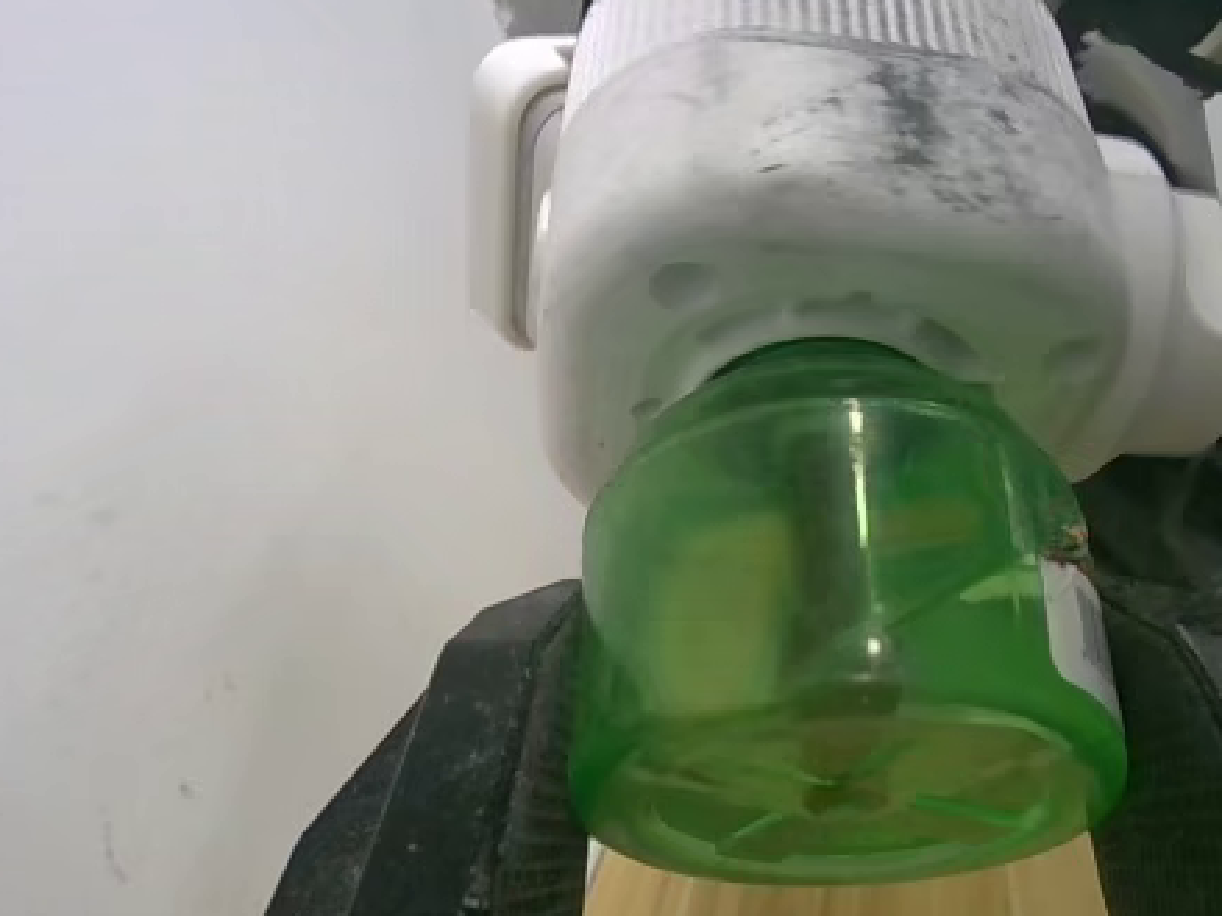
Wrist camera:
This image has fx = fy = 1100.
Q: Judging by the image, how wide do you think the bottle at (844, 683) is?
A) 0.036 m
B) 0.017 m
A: A
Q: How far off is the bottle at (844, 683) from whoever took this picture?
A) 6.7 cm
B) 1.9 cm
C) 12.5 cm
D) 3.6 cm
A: A
